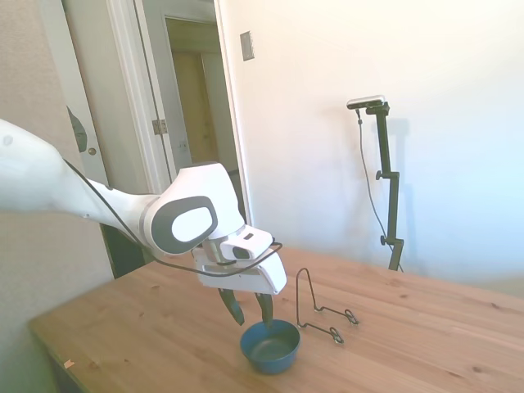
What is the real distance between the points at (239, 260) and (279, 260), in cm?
7.1
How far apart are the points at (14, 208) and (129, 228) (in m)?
0.19
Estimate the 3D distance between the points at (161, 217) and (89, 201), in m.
0.13
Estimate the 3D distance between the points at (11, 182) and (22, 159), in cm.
2.9
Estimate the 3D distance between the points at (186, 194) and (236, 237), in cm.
12.0
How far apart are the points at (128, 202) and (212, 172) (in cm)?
16.0
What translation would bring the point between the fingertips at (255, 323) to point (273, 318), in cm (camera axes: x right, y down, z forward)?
3.4, -1.9, -2.4
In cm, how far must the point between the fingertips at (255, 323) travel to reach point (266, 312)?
6.6
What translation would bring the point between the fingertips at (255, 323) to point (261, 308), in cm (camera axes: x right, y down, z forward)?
1.2, -4.8, -4.6
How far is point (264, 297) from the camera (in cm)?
59.4
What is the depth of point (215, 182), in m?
0.54
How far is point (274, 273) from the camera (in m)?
0.55
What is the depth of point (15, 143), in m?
0.36
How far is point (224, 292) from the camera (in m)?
0.65
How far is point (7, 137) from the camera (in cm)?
35.5
